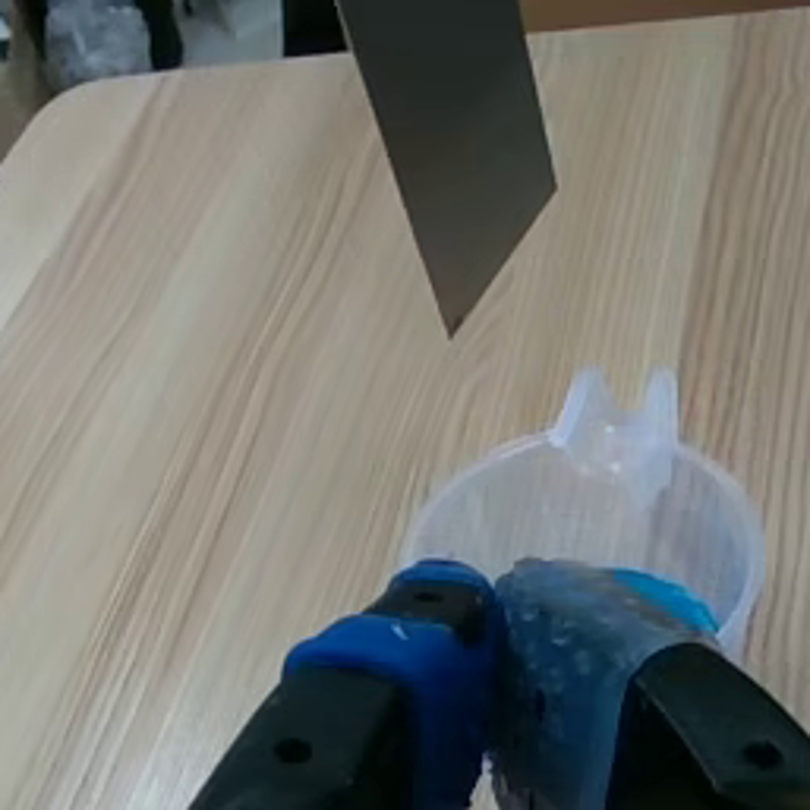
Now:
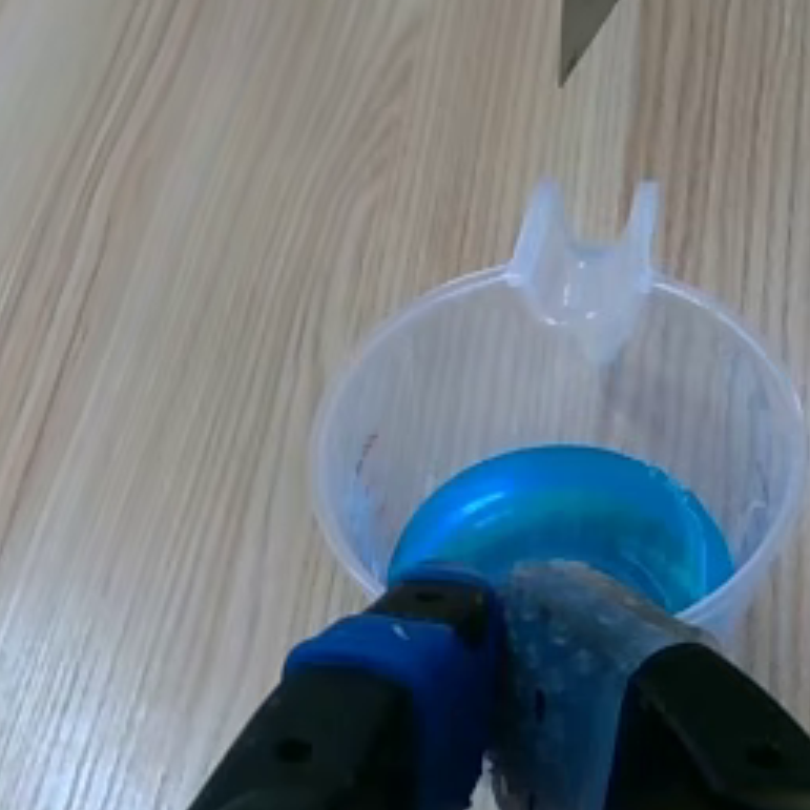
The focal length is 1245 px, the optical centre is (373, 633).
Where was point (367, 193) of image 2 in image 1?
[471, 376]
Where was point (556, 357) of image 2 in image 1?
[590, 499]
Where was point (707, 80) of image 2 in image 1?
[753, 283]
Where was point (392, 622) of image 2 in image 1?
on the gripper
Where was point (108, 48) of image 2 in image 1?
[273, 265]
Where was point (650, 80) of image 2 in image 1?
[706, 284]
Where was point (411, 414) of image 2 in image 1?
[480, 540]
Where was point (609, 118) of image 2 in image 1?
[671, 314]
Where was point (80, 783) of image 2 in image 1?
out of view
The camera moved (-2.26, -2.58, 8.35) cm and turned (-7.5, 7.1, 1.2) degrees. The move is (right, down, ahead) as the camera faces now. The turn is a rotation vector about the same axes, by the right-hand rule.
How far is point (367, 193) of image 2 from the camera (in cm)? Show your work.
Same point in image 1: (471, 376)
Lens distortion: small
Without the rotation = (471, 376) rotated by (7.5, -7.1, -1.2) degrees = (310, 200)
Shift in x = 310 - 367 = -57 px
Pixels from centre = 310 - 373 = -63 px
Depth = (focal length * move right - pixels from centre * move ahead) / shift = (1245 * (-2.26) - (-63) * 8.35) / (-57) = (-2813.7 - (-526.05)) / (-57) = -2287.65 / (-57) = 40.1 cm
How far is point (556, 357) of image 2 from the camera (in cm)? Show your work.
Same point in image 1: (590, 499)
Lens distortion: small
Without the rotation = (590, 499) rotated by (7.5, -7.1, -1.2) degrees = (432, 331)
Shift in x = 432 - 556 = -124 px
Pixels from centre = 432 - 373 = 59 px
Depth = (focal length * move right - pixels from centre * move ahead) / shift = (1245 * (-2.26) - 59 * 8.35) / (-124) = (-2813.7 - 492.65) / (-124) = -3306.35 / (-124) = 26.7 cm
